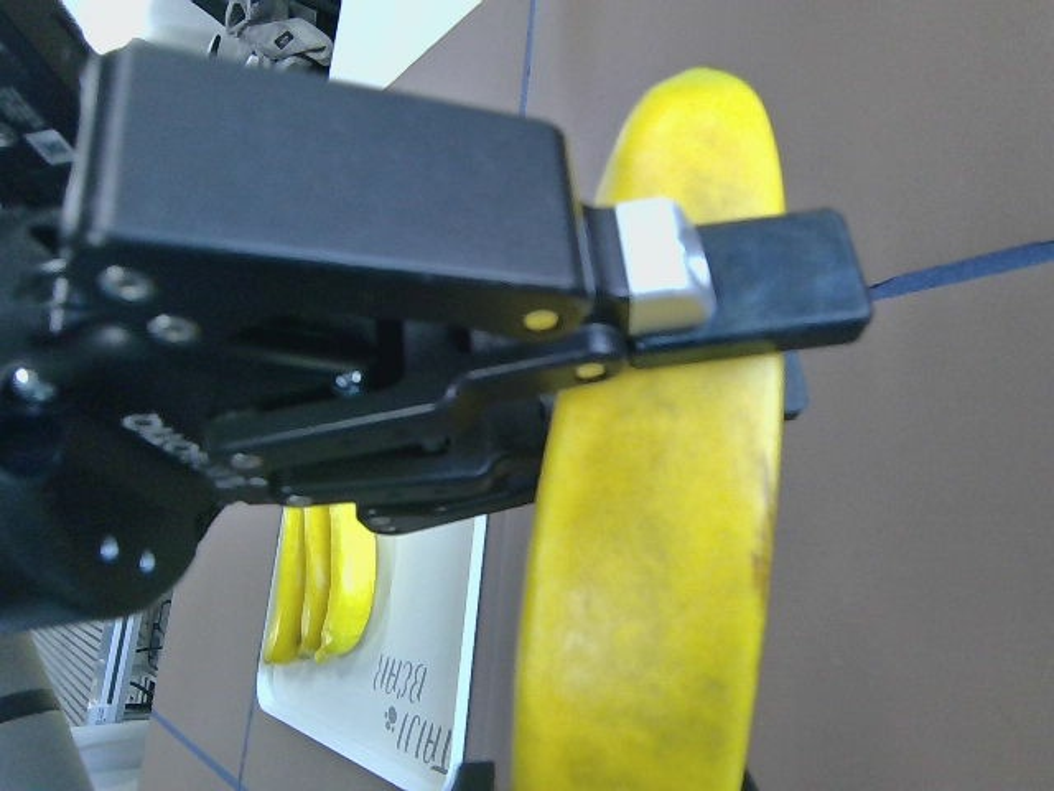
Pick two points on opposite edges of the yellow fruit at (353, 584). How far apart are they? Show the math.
True span ≈ 3.8 cm
Opposite edges: (330, 582), (375, 587)
Apparent span = sqrt((375 - 330)^2 + (587 - 582)^2) = 45 px
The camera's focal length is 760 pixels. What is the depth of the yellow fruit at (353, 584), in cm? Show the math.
Distance = focal length * true span / apparent span = 760 * 3.8 / 45 = 64.2 cm
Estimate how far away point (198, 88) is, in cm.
9.2
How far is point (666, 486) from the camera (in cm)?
11.9
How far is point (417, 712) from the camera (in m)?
0.576
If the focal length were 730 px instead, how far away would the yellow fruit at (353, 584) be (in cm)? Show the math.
Distance = focal length * true span / apparent span = 730 * 3.8 / 45 = 61.6 cm
